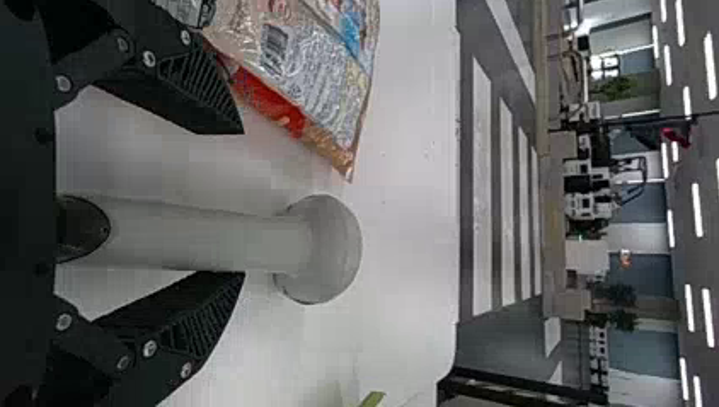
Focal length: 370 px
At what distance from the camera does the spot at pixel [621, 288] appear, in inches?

Roughly 482.2in.

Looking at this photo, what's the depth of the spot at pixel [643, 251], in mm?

12159mm or so.

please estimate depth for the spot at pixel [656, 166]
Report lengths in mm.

The depth is 11935mm.

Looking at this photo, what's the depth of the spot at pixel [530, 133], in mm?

The camera is 5535mm from the spot at pixel [530, 133].

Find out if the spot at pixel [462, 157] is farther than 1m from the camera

yes

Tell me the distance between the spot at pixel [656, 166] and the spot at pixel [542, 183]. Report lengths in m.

About 9.012m apart.

